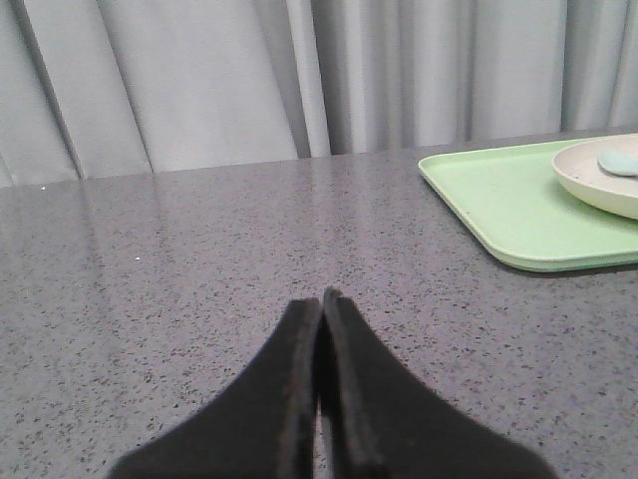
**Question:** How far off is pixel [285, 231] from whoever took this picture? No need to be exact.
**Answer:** About 423 mm.

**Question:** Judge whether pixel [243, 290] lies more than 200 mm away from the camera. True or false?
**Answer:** True.

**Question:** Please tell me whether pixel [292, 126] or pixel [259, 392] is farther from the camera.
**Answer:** Pixel [292, 126].

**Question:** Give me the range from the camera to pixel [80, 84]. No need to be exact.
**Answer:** About 598 mm.

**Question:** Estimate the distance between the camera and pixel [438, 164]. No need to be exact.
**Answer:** About 546 mm.

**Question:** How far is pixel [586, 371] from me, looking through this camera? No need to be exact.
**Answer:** About 227 mm.

